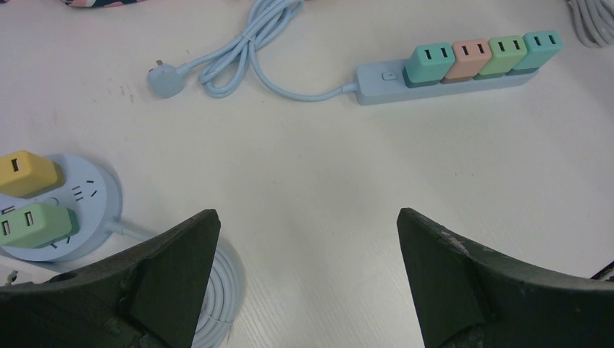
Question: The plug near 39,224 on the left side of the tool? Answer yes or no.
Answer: Yes.

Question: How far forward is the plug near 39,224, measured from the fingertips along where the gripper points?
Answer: 5.4 cm.

